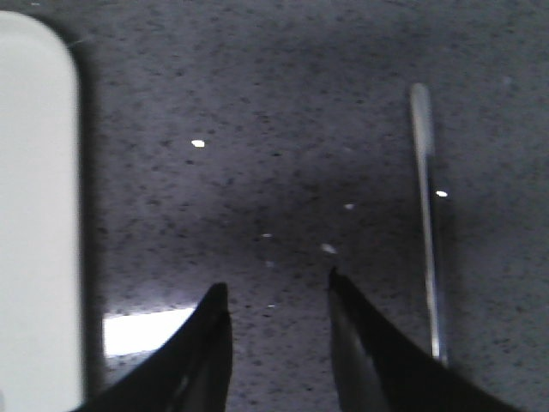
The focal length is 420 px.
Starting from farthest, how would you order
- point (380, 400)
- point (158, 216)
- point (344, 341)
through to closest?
point (158, 216)
point (344, 341)
point (380, 400)

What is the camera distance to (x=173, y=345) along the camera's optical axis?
0.082 m

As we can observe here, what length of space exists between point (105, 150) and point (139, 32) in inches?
2.26

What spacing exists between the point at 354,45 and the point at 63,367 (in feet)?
0.658

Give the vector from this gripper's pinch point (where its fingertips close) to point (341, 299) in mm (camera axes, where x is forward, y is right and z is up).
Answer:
(-18, 13, 8)

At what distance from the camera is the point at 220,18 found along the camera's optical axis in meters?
0.202

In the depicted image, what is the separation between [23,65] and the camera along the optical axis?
192 millimetres

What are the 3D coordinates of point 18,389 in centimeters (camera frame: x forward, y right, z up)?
(19.0, -11.3, -8.6)

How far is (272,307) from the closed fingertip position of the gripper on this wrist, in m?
0.085

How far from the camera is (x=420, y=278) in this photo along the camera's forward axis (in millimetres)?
204

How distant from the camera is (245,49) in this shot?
0.662ft

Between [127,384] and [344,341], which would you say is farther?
[344,341]

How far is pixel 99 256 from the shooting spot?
0.194 m

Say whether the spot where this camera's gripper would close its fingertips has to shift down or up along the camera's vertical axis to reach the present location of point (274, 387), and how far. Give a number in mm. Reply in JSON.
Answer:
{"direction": "down", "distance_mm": 57}

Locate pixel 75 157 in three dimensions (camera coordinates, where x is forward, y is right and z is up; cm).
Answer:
(18.5, -8.5, 1.7)

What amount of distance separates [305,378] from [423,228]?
9.1cm

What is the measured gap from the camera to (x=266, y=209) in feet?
0.657

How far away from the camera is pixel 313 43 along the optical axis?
20.4 cm

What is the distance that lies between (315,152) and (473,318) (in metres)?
0.111

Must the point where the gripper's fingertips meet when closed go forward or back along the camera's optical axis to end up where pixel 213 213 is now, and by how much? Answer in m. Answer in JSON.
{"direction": "forward", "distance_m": 0.082}

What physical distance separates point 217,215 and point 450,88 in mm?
129

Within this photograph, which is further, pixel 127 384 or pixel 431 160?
pixel 431 160

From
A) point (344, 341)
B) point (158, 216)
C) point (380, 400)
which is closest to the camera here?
point (380, 400)

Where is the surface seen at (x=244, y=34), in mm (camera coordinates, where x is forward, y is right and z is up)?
(202, -13, 77)

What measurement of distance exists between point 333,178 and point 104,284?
0.117 m

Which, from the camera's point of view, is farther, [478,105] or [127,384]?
[478,105]

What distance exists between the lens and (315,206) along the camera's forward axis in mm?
202
